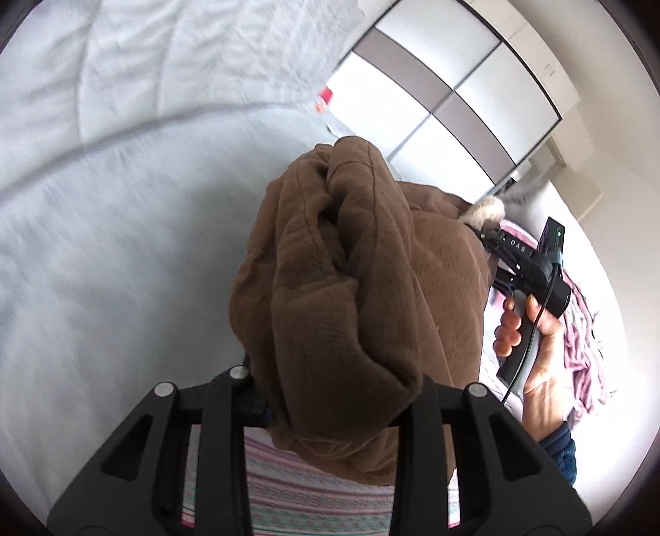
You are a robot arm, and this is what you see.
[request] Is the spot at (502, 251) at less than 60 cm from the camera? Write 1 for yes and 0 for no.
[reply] 1
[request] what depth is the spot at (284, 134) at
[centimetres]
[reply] 56.7 cm
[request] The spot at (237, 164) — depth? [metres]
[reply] 0.359 m
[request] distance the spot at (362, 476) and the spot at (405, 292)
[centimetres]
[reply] 10.9 cm
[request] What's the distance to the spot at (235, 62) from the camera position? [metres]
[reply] 0.366 m
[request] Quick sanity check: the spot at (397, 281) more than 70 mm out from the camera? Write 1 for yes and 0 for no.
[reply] 1
